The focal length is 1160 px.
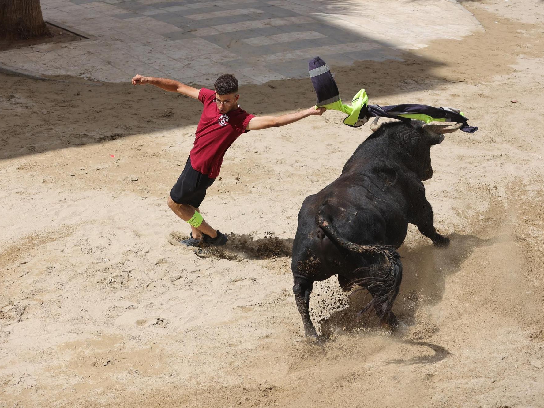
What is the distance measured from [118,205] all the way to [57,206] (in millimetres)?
655

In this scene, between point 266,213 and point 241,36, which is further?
point 241,36

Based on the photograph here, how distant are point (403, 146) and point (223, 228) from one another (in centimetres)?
260

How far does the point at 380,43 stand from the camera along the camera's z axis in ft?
78.0

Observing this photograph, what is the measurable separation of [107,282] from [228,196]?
321 cm

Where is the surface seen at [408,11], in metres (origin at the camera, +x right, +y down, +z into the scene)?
(3.37, -4.75, 28.60)

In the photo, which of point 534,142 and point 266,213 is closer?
point 266,213

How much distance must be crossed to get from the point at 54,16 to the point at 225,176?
1240 cm

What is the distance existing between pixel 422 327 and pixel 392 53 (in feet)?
46.3

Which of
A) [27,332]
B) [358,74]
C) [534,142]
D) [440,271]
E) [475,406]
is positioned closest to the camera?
[475,406]

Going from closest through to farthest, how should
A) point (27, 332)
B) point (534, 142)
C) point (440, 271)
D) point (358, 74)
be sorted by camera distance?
point (27, 332), point (440, 271), point (534, 142), point (358, 74)

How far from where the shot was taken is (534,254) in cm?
1122

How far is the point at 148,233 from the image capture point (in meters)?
11.6

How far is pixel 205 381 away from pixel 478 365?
191cm

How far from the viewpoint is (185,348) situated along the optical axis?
863cm

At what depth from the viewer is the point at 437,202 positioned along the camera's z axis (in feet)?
42.7

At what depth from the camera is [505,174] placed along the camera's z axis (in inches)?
562

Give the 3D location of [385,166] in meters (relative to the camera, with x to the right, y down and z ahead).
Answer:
(0.94, -0.31, 9.55)

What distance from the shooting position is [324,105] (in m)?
8.57

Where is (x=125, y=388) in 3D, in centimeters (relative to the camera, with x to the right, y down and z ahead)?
(-99, 125, 781)

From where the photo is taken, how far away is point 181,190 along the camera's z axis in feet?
34.1

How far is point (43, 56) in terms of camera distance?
20.7 meters
